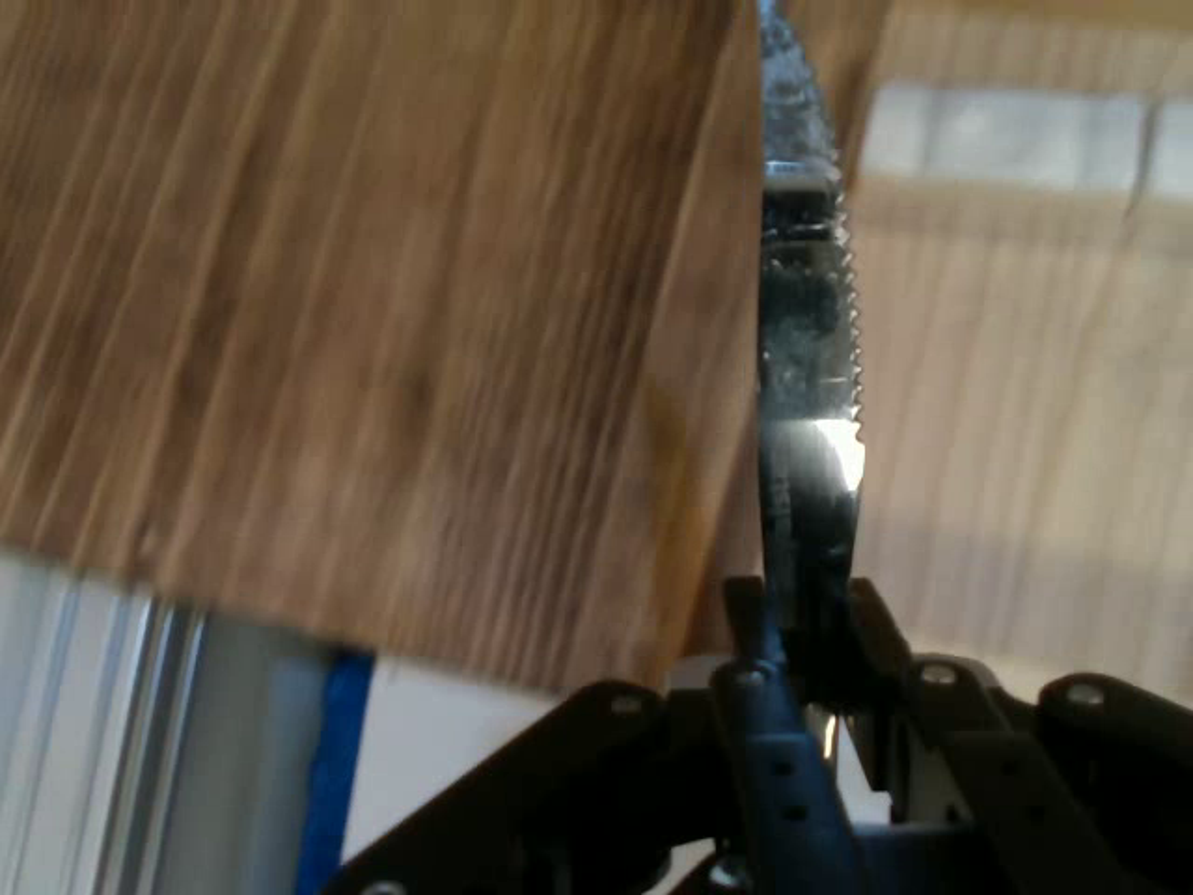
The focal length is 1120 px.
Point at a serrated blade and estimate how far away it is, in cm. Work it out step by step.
Location: (809, 390)
Endpoints: (759, 332), (856, 332)
Apparent size = 856 - 759 = 97 px
Real size ≈ 1.4 cm
Distance = focal length * real size / apparent size = 1120 * 1.4 / 97 = 16.2 cm
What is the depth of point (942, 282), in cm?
46.5
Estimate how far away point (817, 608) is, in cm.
17.2
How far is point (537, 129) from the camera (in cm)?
39.6
